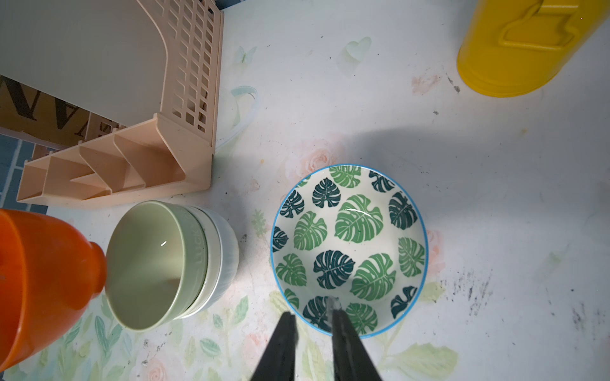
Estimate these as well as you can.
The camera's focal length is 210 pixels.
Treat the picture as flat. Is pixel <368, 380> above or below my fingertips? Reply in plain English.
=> Pixel <368, 380> appears below the fingertips in the picture.
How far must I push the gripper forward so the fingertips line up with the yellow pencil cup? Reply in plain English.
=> The forward offset of the yellow pencil cup from the gripper's fingertips along the tool axis is 14.0 cm.
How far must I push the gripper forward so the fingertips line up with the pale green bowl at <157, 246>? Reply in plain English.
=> The forward offset of the pale green bowl at <157, 246> from the gripper's fingertips along the tool axis is 14.1 cm.
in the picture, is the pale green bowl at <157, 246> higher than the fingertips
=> Yes.
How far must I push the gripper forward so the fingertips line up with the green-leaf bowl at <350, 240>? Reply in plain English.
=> The forward offset of the green-leaf bowl at <350, 240> from the gripper's fingertips along the tool axis is 11.3 cm.
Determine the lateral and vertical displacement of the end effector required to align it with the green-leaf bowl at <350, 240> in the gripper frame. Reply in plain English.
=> To line the gripper up with the green-leaf bowl at <350, 240> in its own frame, it should move 4.1 cm right and 4.5 cm down.
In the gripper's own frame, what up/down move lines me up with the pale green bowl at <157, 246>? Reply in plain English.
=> The gripper's vertical error to the pale green bowl at <157, 246>, expressed in its own frame, is 7.7 cm down.
